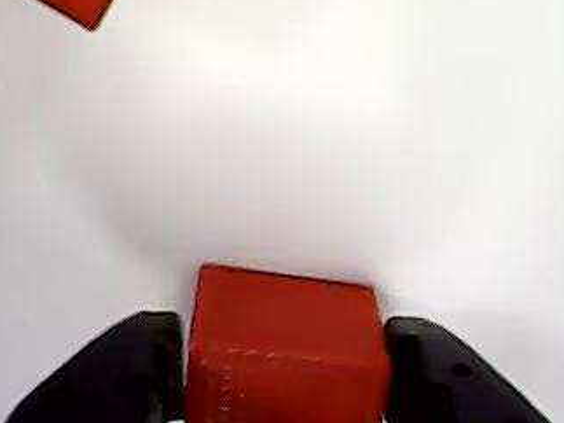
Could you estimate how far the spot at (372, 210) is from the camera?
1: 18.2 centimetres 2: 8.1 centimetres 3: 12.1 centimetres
3: 12.1 centimetres
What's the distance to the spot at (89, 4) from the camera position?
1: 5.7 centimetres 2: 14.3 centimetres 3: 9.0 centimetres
3: 9.0 centimetres
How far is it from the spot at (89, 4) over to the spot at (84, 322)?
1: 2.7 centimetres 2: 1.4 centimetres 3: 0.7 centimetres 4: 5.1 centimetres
4: 5.1 centimetres
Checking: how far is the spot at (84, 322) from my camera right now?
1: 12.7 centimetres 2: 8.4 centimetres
1: 12.7 centimetres
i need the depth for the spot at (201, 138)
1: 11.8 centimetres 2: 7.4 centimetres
1: 11.8 centimetres
